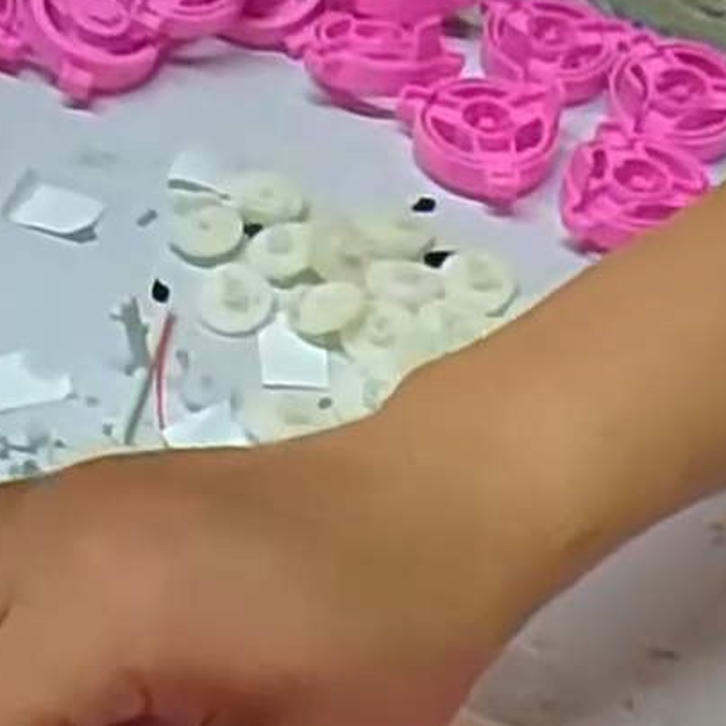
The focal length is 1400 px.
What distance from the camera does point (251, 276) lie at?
426 millimetres

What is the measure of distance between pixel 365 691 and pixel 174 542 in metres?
0.042

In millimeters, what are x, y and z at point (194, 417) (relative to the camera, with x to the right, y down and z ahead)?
(-47, 15, 389)

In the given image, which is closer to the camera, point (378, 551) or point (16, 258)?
point (378, 551)

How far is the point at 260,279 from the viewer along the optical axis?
426mm

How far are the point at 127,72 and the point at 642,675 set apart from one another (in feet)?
0.862

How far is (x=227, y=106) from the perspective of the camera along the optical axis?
0.486 meters

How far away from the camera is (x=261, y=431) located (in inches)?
15.31

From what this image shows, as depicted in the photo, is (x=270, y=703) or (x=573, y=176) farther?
(x=573, y=176)

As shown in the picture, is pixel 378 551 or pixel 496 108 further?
pixel 496 108

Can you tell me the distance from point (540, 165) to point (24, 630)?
0.285m

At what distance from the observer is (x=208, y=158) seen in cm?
46.0

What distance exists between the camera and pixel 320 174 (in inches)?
18.50

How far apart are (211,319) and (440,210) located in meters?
0.095

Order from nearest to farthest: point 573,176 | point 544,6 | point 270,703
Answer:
point 270,703, point 573,176, point 544,6

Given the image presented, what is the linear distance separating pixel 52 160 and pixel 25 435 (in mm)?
113

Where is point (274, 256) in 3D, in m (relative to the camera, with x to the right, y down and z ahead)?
(-0.027, -0.033, 0.433)

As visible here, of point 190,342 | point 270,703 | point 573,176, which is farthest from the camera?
point 573,176

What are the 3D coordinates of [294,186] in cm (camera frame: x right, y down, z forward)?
(-2.2, -5.7, 45.2)

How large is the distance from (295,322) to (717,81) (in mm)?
192

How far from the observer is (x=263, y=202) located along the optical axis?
17.53 inches

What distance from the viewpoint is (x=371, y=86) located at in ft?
1.592

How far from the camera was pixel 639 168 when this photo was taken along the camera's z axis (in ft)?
1.540
